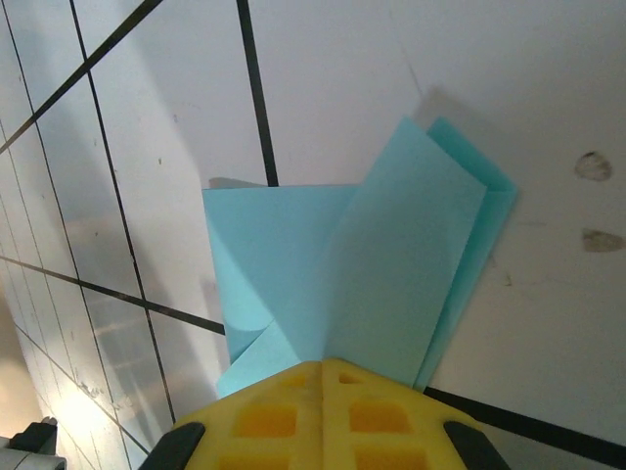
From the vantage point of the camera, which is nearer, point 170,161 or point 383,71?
point 383,71

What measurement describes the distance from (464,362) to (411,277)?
0.057 ft

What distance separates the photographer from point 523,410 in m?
0.063

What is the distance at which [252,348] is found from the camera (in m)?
0.112

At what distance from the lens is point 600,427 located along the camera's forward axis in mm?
56

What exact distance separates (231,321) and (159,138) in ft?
0.207

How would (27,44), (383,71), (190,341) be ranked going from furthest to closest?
(27,44)
(190,341)
(383,71)

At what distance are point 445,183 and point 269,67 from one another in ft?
0.155

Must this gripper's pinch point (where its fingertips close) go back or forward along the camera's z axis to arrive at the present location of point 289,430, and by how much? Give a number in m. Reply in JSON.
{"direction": "back", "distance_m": 0.021}

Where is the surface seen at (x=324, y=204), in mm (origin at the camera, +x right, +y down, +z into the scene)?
(2, -7, 82)

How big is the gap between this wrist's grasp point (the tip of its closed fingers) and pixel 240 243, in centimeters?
4.1

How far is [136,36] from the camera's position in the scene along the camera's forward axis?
120 millimetres

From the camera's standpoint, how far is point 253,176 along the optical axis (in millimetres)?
96

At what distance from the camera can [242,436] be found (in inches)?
2.51

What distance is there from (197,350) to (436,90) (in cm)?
12.2

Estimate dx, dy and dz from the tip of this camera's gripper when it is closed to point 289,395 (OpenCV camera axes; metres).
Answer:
(-0.007, -0.005, -0.020)

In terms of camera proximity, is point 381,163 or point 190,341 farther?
point 190,341

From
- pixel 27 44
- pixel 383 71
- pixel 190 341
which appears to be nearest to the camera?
pixel 383 71

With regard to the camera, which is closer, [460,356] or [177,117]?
[460,356]

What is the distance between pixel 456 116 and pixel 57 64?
0.190 metres

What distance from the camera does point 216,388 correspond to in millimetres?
140

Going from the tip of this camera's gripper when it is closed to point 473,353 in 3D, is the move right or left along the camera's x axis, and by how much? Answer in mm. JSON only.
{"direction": "right", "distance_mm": 26}

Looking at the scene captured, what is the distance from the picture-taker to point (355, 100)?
7.1 cm

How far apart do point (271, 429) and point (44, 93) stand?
213 mm

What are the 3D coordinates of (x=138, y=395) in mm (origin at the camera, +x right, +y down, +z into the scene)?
(-95, 85, 209)

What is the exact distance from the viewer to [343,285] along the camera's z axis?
0.083m

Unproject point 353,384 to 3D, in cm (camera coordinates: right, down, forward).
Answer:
(0.8, 2.9, 7.7)
